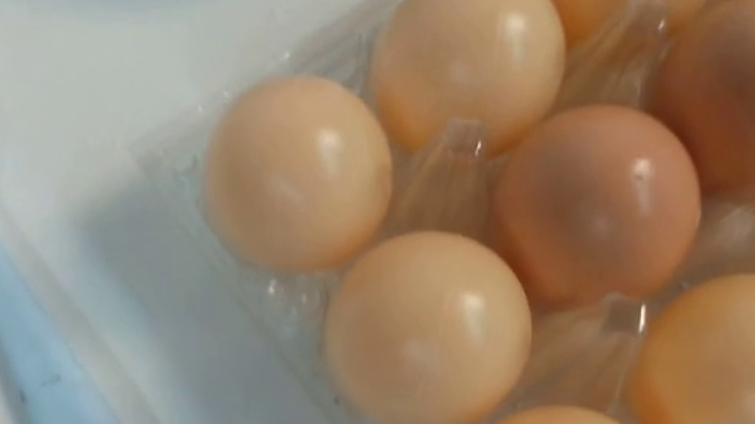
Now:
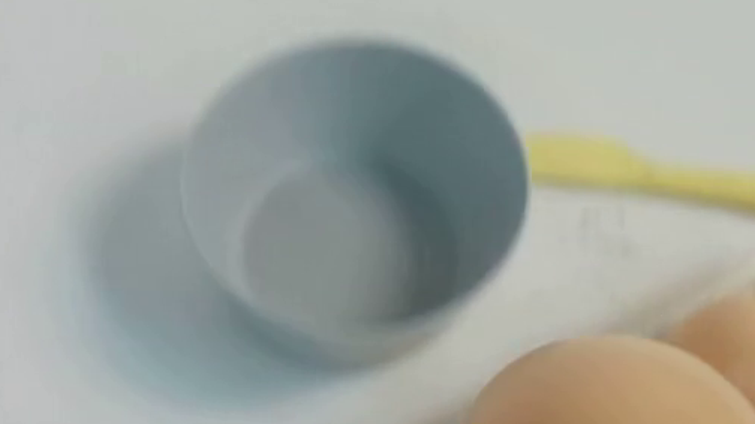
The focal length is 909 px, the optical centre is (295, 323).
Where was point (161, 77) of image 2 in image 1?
out of view
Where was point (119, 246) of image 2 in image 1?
out of view
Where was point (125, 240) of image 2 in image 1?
out of view
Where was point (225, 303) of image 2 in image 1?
out of view
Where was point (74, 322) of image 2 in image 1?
out of view
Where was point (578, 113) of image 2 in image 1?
out of view
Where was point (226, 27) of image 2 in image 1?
out of view
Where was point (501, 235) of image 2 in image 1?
out of view
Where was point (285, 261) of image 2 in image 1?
out of view
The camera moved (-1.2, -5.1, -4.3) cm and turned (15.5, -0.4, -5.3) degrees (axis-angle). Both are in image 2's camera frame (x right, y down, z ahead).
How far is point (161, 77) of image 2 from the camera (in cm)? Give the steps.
In image 1: out of view, so can't triangulate
Depth ~ 43.6 cm
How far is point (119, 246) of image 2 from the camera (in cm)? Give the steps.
In image 1: out of view, so can't triangulate
Depth ~ 38.5 cm
